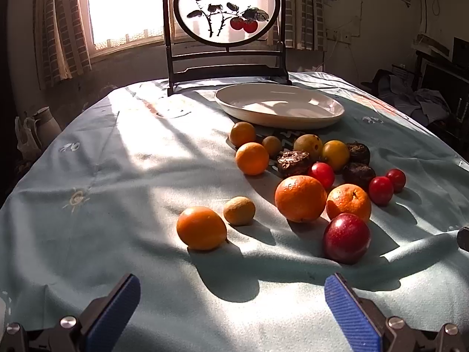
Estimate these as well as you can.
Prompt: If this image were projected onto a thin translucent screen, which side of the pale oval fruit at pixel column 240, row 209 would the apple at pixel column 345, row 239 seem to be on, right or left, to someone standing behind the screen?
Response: left

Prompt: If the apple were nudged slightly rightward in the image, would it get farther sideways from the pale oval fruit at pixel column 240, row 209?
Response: yes

